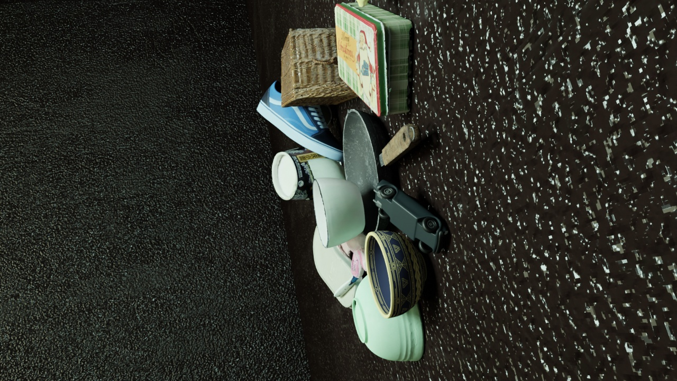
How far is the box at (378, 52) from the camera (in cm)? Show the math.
Edges: (375, 6), (376, 115)
Actual size parallel to the image plane ~ 14.6 cm
Size in pixels = sqrt((376 - 375)**2 + (115 - 6)**2) = 109 px
Focal length ~ 490 px
Depth = focal length * actual size / size in pixels = 490 * 14.6 / 109 = 65.6 cm
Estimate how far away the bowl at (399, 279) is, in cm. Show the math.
Edges: (379, 230), (401, 314)
Actual size parallel to the image plane ~ 11.4 cm
Size in pixels = sqrt((401 - 379)**2 + (314 - 230)**2) = 87 px
Depth = focal length * actual size / size in pixels = 490 * 11.4 / 87 = 64.2 cm
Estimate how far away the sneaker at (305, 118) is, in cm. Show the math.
Edges: (259, 101), (343, 153)
Actual size parallel to the image plane ~ 19.9 cm
Size in pixels = sqrt((343 - 259)**2 + (153 - 101)**2) = 99 px
Depth = focal length * actual size / size in pixels = 490 * 19.9 / 99 = 98.5 cm
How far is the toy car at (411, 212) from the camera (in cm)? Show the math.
Edges: (375, 187), (445, 246)
Actual size parallel to the image plane ~ 10.8 cm
Size in pixels = sqrt((445 - 375)**2 + (246 - 187)**2) = 92 px
Depth = focal length * actual size / size in pixels = 490 * 10.8 / 92 = 57.5 cm
